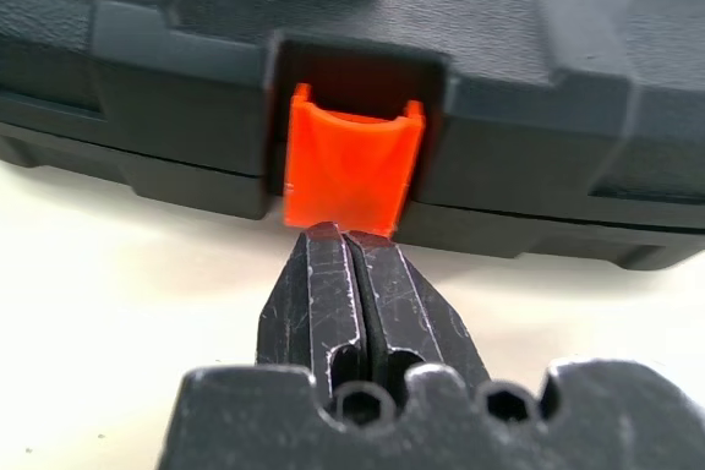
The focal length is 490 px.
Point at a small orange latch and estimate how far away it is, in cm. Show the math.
Position in the image: (350, 163)
Endpoints: (287, 153), (412, 169)
Size in pixels = √((412 − 287)² + (169 − 153)²) = 126 px
Physical size ≈ 2.8 cm
Depth = focal length × physical size ÷ size in pixels = 490 × 2.8 ÷ 126 = 10.9 cm
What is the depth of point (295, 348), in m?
0.063
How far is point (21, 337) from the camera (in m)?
0.121
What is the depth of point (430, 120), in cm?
10.3
